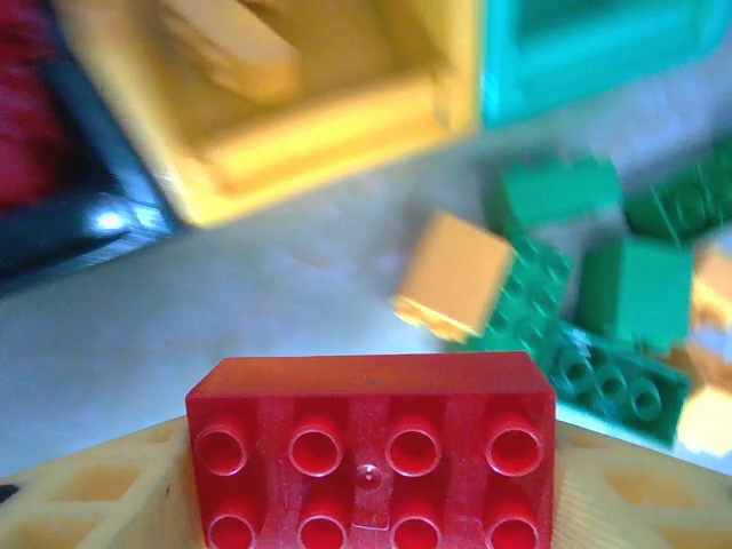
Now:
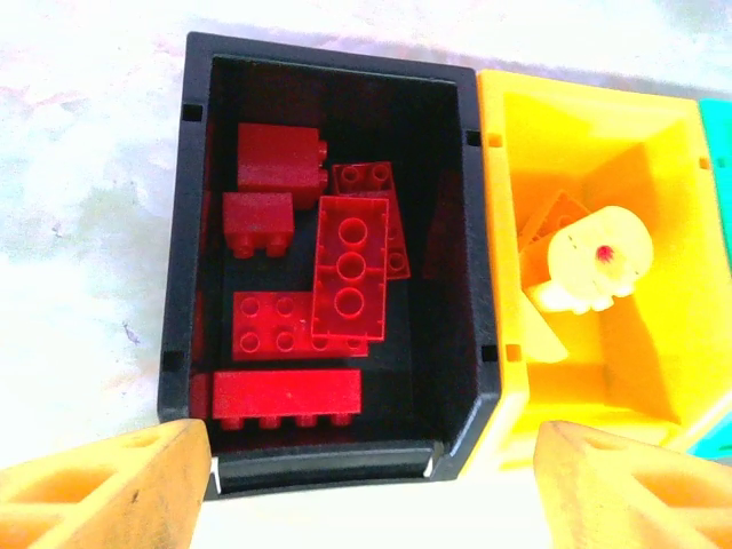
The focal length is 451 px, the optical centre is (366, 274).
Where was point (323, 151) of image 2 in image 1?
out of view
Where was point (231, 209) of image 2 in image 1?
out of view
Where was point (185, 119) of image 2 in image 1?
out of view
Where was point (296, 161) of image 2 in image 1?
out of view
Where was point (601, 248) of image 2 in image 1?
out of view
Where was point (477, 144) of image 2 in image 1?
out of view
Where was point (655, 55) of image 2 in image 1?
out of view
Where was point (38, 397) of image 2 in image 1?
out of view
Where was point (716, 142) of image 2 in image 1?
out of view
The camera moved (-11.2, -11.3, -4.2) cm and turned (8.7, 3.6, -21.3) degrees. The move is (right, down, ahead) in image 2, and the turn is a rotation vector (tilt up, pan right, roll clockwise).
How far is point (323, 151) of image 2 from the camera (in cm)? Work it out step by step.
In image 1: out of view, so can't triangulate
Depth ~ 22.4 cm
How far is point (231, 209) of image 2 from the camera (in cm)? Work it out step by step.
In image 1: out of view, so can't triangulate
Depth ~ 20.4 cm
